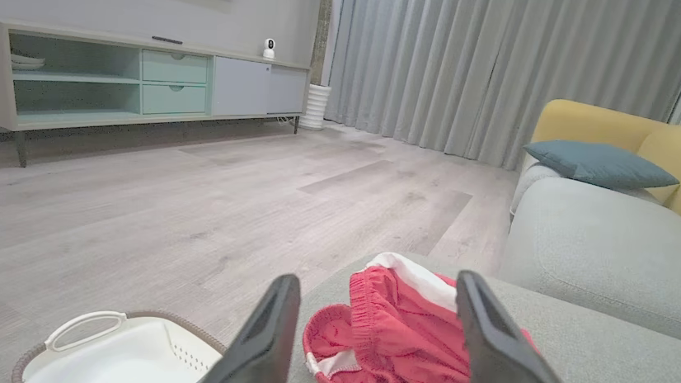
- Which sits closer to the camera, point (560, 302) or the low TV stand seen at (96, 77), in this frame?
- Point (560, 302)
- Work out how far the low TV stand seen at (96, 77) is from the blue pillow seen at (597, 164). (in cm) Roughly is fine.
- About 209 cm
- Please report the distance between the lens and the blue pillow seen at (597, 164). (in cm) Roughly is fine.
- About 158 cm
